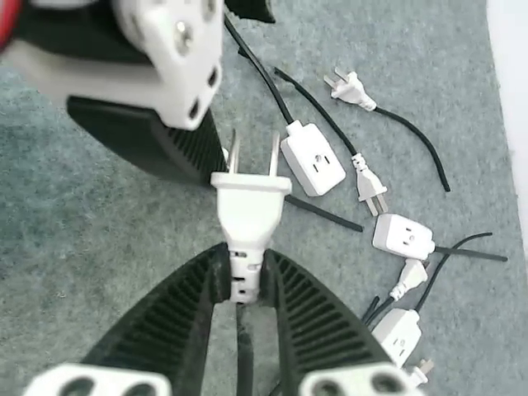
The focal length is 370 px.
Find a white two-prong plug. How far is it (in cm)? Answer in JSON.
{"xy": [250, 200], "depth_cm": 11.5}
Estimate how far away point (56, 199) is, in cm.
21.9
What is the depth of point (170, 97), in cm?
7.7
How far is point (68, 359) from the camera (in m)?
0.22
